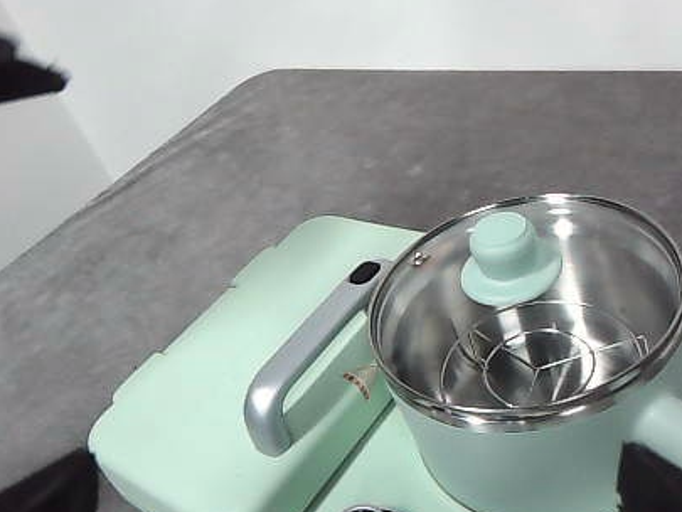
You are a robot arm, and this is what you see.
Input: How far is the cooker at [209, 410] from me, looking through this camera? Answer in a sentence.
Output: I'd estimate 475 millimeters.
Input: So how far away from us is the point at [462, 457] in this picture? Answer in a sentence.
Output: The depth is 357 millimeters.
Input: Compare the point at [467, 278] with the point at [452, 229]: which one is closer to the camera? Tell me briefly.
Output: The point at [467, 278].
